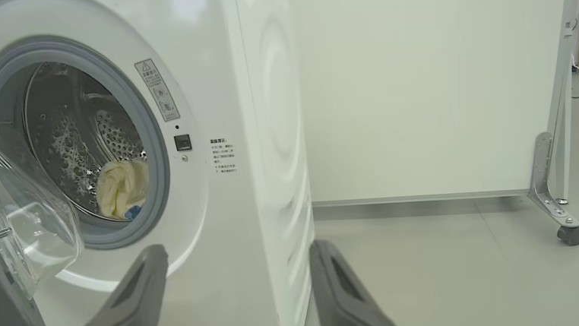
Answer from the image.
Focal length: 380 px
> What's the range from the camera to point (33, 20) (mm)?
Approximately 456 millimetres
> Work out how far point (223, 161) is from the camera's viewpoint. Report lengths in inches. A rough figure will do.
Approximately 19 inches
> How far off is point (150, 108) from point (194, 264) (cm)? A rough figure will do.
Approximately 23 centimetres
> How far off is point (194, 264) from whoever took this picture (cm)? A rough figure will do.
Approximately 54 centimetres
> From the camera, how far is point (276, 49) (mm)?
Approximately 609 millimetres
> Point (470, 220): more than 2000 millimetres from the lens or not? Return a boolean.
False
